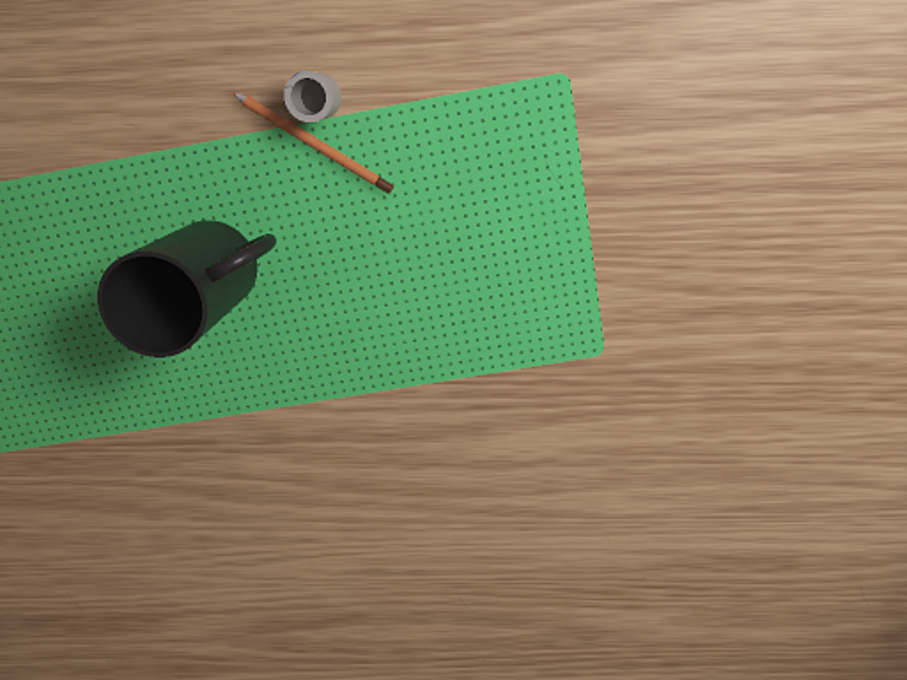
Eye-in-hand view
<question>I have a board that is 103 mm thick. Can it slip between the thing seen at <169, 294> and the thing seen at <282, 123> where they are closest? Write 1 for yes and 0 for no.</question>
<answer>0</answer>
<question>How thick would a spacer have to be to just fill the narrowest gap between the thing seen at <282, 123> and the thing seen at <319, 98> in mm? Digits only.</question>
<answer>10</answer>
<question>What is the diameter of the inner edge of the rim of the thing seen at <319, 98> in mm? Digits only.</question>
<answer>23</answer>
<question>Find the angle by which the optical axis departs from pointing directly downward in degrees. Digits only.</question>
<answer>19</answer>
